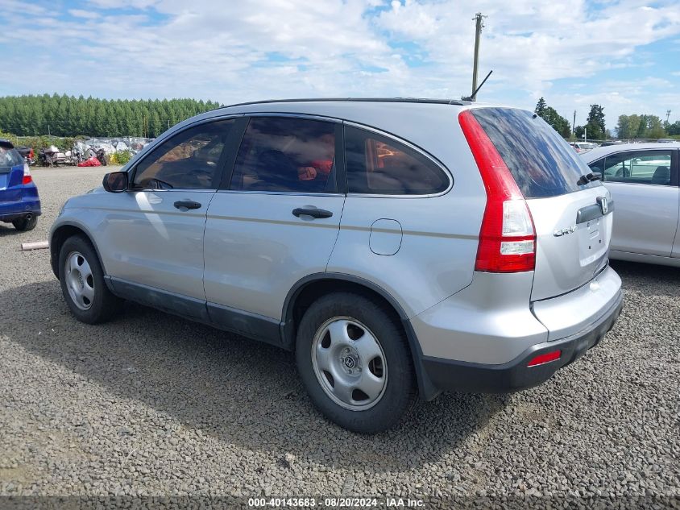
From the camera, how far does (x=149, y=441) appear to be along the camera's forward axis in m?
3.09

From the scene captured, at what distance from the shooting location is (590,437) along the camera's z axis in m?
3.14

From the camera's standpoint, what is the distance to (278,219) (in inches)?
130

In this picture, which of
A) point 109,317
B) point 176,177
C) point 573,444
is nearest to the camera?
point 573,444

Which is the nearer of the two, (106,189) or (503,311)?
(503,311)

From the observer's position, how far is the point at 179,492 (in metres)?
2.67

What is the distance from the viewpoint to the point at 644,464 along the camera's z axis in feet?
9.40

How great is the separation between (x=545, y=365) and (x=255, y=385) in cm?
196

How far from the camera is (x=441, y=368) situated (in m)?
2.75

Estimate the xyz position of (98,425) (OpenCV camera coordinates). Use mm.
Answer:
(-1414, 996, 3265)

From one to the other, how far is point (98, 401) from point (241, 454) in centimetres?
116

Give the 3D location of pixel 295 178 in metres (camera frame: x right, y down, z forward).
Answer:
(-0.27, -0.46, 3.36)

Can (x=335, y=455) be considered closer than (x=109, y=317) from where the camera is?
Yes

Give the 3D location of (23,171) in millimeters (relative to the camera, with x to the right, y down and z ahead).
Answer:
(-5380, -1426, 9480)

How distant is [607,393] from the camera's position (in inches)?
144

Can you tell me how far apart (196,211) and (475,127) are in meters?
1.96

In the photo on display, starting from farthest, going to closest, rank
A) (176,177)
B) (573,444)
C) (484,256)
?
(176,177)
(573,444)
(484,256)

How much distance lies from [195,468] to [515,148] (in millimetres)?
2340

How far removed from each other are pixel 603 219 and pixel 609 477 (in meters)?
1.43

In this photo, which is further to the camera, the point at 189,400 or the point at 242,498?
the point at 189,400

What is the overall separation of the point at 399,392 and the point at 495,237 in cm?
97

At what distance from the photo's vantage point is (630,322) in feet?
16.5

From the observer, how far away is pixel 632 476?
2767mm
